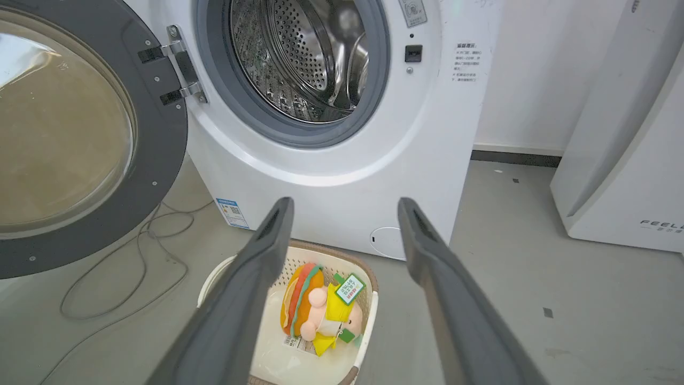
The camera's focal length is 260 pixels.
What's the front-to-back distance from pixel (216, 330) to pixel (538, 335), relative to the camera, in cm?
43.5 centimetres
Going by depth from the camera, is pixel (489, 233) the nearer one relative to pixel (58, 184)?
no
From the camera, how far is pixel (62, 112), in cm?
36.8 centimetres
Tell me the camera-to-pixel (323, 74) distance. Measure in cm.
79.4 centimetres
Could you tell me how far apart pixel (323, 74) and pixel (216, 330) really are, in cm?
82.7 centimetres
